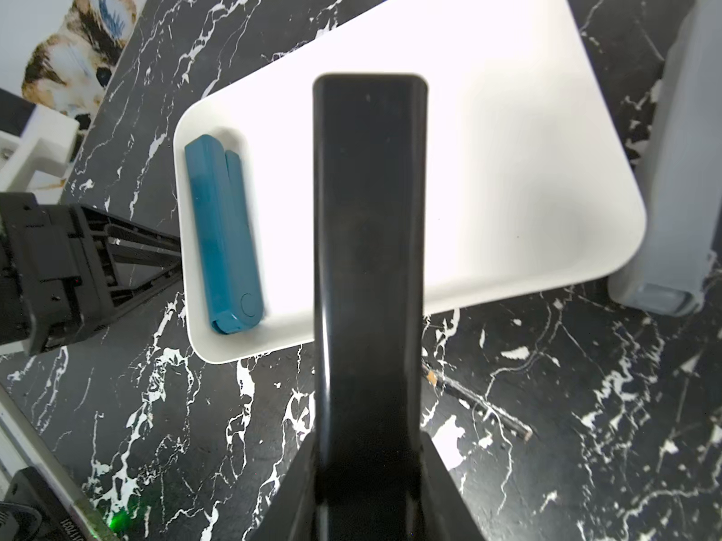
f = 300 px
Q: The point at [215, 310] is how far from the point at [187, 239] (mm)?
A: Approx. 55 mm
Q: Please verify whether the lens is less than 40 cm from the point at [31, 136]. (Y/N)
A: Y
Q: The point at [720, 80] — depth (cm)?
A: Approx. 13.3 cm
